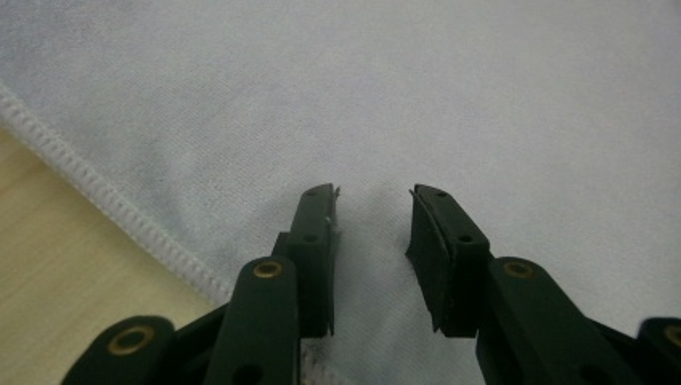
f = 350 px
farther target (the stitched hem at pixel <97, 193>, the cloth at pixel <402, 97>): the cloth
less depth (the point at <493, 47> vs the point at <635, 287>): the point at <635, 287>
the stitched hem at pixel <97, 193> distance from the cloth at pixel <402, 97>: 134 mm
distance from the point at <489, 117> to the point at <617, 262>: 91 mm
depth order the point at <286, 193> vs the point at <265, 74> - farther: the point at <265, 74>
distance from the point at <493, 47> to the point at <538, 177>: 80 mm
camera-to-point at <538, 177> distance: 174 mm
